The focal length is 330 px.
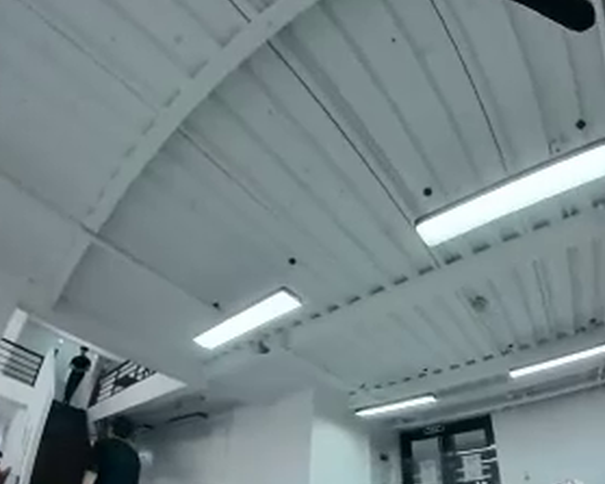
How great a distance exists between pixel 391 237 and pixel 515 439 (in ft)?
13.27

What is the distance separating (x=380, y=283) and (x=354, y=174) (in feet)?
3.36

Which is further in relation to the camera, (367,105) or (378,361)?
(378,361)

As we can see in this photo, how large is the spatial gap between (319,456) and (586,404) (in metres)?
4.04

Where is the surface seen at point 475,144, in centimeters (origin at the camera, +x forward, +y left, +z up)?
(171.0, -93.9, 59.4)

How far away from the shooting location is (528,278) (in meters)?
2.38

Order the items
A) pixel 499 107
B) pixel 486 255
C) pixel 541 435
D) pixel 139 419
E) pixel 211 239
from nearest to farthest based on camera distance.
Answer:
pixel 499 107
pixel 486 255
pixel 211 239
pixel 541 435
pixel 139 419

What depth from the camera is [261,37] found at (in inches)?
54.48

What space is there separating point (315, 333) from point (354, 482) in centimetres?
260.2

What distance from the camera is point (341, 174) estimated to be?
6.558ft

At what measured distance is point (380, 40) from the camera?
4.802 feet

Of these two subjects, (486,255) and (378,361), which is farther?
(378,361)

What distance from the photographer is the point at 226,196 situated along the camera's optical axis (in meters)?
2.20

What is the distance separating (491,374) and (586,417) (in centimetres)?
201.9

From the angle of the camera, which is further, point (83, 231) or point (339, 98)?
point (83, 231)

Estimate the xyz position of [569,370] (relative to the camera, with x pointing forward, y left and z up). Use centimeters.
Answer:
(325.9, -359.9, -157.8)

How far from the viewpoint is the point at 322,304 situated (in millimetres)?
2908

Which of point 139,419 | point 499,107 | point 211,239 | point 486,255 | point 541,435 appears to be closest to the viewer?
point 499,107

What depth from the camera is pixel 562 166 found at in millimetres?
1290

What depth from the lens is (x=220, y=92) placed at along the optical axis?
5.707ft

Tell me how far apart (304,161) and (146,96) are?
0.94 m

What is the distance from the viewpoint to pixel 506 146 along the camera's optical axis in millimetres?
1676

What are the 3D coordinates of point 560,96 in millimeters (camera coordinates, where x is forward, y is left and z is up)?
(1409, -1285, 861)
